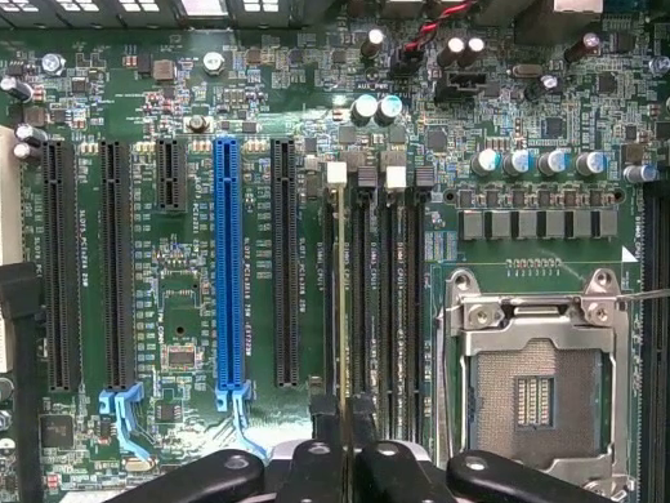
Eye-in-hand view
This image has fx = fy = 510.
[request] Can you measure pixel (608, 71) to the green motherboard at (182, 268)?
1. 0.180 metres
2. 0.100 metres
[reply] 1.
[request] From this vantage point, how far off is pixel (423, 280)?
1. 0.330 metres
2. 0.112 metres
3. 0.192 metres
[reply] 3.
[request] Depth estimate for the empty processor socket at (536, 384), please.
1. 0.198 metres
2. 0.321 metres
[reply] 1.
